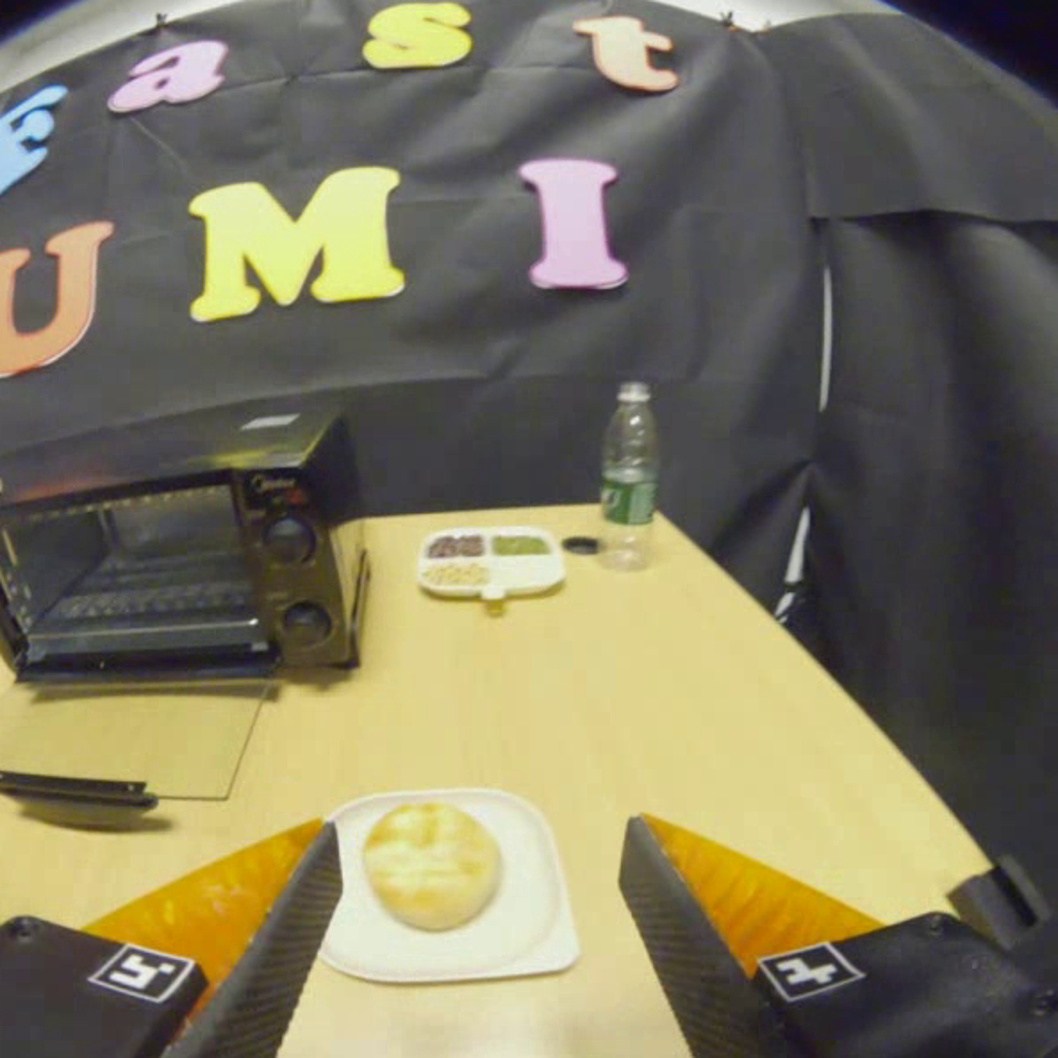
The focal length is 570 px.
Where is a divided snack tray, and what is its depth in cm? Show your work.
Location: (491, 561)
Edges: (418, 563), (564, 563)
Span in pixels = 564 − 418 = 146 px
Actual span ≈ 15.4 cm
Depth = focal length × actual span / span in pixels = 570 × 15.4 / 146 = 60.1 cm
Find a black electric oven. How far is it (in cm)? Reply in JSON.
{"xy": [172, 545], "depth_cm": 59.3}
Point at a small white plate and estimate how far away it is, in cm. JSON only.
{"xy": [545, 901], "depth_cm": 26.6}
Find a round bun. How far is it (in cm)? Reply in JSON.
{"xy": [432, 862], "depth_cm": 25.6}
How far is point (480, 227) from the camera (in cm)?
73.8
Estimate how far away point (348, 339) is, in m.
0.810
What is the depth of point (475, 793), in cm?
34.0
